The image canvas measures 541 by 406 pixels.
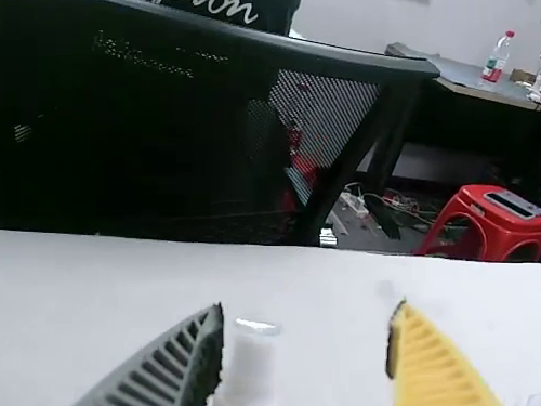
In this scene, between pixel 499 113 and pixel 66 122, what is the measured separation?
2209 millimetres

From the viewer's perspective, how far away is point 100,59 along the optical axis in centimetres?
44.1

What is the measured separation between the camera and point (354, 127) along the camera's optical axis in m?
0.54

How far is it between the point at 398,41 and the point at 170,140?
6.973 feet

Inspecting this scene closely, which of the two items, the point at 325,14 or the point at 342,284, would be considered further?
the point at 325,14

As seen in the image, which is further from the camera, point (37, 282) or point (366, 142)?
point (366, 142)

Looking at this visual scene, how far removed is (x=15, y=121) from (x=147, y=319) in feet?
0.88

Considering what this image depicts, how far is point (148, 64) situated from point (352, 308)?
0.28 meters

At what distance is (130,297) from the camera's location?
0.36 metres

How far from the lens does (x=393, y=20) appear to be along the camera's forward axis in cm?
232.0

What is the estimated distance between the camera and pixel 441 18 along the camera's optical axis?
2.35 meters

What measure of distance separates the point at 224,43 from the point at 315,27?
2.00 metres

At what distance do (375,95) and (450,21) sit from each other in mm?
2134

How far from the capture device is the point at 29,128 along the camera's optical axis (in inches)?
19.27

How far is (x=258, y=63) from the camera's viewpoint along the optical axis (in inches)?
17.57

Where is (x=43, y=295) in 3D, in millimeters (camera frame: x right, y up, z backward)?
(-160, -65, -342)

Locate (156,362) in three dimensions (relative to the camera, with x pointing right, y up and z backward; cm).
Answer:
(-2.3, -3.2, -9.9)

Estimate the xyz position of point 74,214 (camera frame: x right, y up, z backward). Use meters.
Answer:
(-0.228, -0.014, -0.564)

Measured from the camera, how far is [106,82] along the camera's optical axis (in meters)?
0.46

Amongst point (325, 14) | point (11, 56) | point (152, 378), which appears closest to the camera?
point (152, 378)

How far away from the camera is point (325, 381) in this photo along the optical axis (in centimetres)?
35.9

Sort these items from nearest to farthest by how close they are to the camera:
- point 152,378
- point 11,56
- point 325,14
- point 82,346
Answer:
point 152,378, point 82,346, point 11,56, point 325,14

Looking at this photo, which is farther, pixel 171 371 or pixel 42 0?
pixel 42 0
